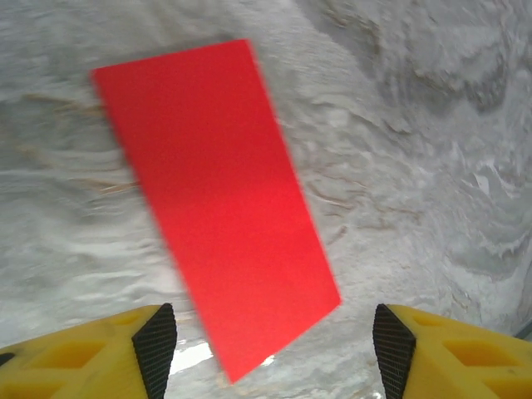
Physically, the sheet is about 19.2 cm in length.
